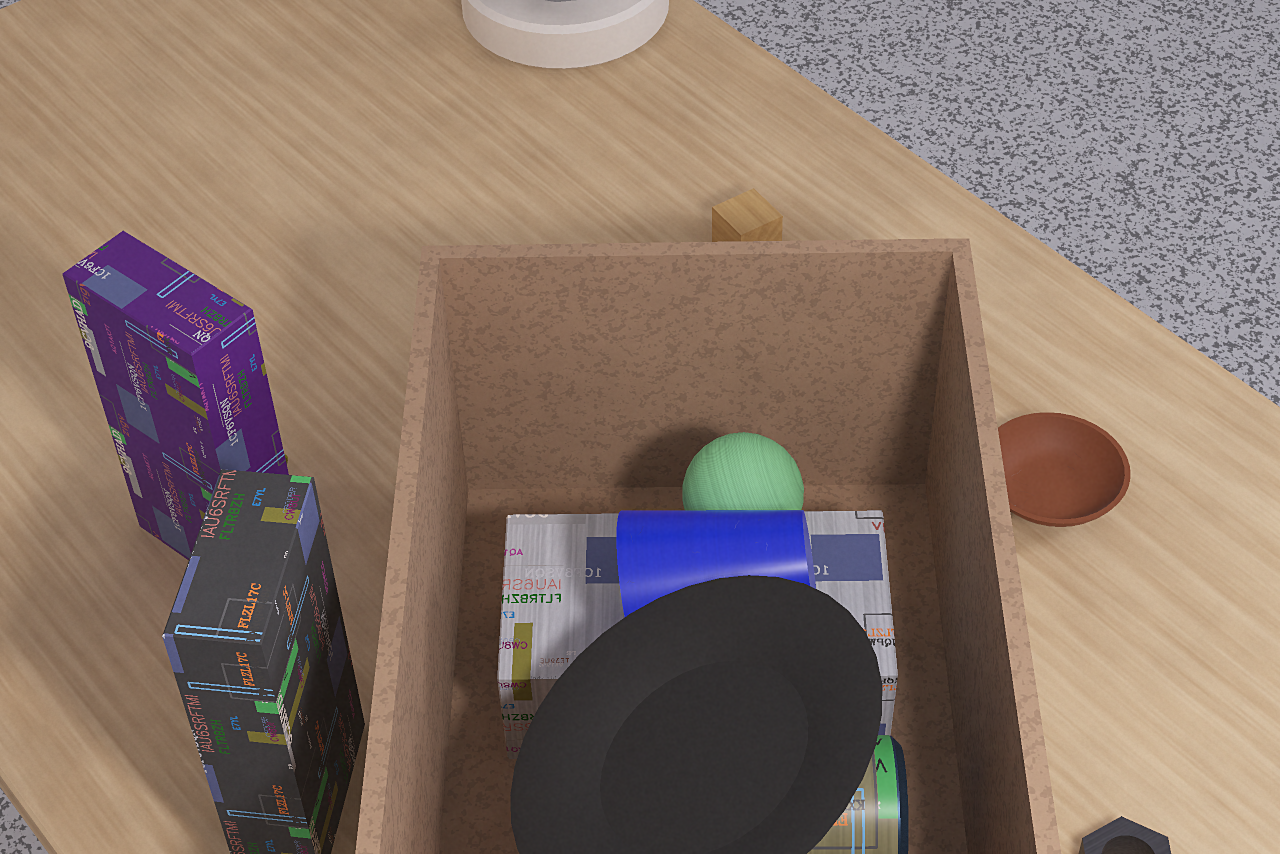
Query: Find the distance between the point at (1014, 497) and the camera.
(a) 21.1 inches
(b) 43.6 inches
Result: b
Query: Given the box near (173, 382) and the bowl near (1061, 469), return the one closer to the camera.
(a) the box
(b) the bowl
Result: a
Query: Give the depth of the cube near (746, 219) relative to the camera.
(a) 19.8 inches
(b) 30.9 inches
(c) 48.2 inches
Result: c
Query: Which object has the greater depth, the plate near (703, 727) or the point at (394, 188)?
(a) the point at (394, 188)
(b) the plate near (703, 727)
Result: a
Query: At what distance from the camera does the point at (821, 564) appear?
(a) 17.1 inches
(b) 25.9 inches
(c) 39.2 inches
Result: c
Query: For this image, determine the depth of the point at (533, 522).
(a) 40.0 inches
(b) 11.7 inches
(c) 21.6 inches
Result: a
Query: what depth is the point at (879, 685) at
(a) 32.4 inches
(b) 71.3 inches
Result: a
